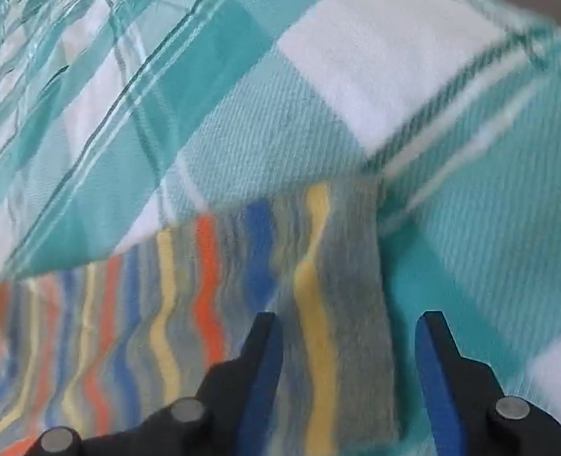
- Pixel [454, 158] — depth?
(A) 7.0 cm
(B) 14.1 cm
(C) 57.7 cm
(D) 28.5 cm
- (B) 14.1 cm
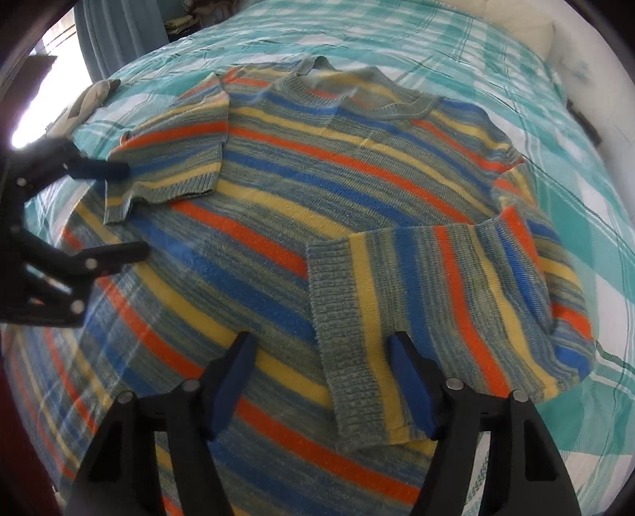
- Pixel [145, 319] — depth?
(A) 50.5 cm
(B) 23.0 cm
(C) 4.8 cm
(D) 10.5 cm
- (D) 10.5 cm
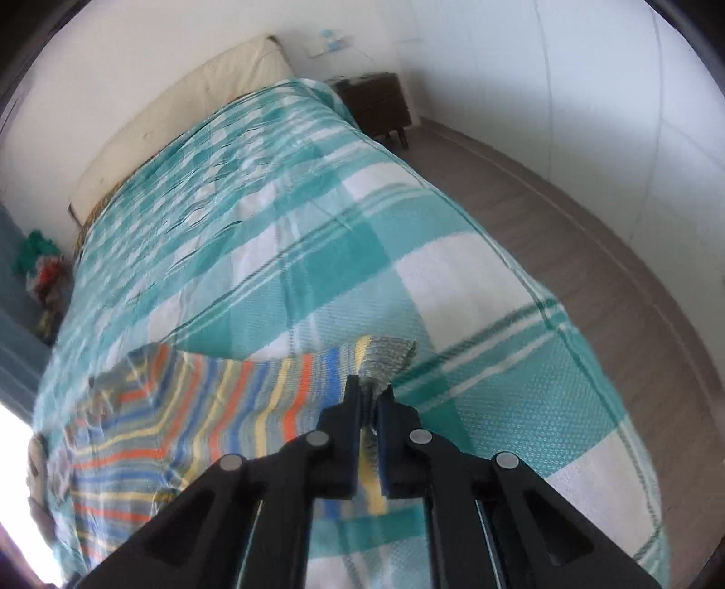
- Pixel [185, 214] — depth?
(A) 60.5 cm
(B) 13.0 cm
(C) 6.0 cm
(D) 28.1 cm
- (A) 60.5 cm
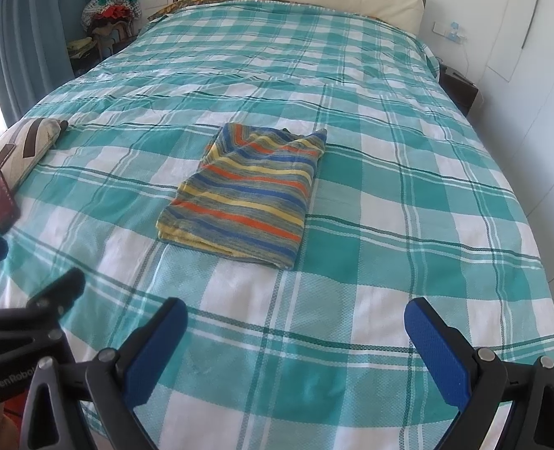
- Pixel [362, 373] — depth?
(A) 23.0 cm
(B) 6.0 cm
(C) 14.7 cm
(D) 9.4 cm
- (A) 23.0 cm
